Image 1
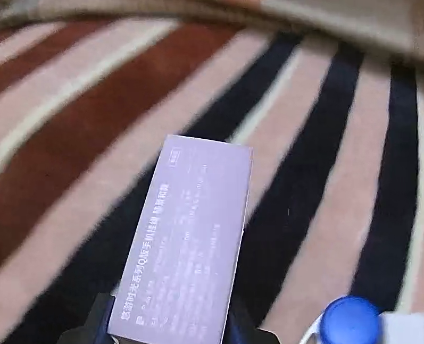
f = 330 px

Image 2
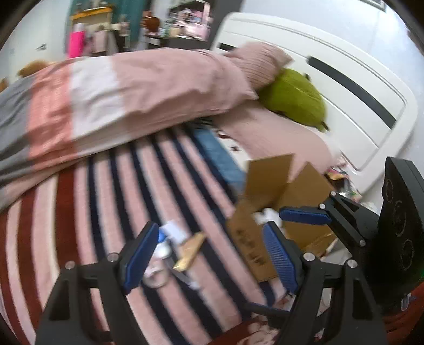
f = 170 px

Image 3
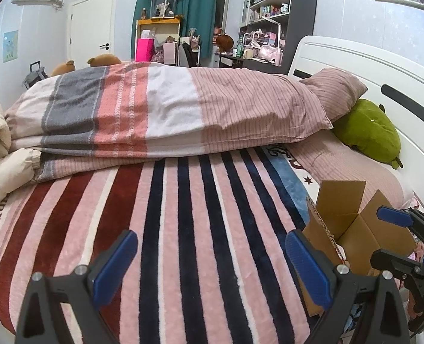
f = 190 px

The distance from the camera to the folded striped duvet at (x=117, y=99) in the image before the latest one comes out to 15 in.
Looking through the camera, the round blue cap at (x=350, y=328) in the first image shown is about 5 in away.
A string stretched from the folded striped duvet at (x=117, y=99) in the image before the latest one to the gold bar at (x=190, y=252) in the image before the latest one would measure 17 in.
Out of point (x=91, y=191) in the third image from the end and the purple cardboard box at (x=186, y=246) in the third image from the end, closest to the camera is the purple cardboard box at (x=186, y=246) in the third image from the end.
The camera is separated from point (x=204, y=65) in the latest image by 97 in.
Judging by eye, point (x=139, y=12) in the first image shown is 15 in from the camera.
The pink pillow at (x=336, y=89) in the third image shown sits 20 in from the camera.
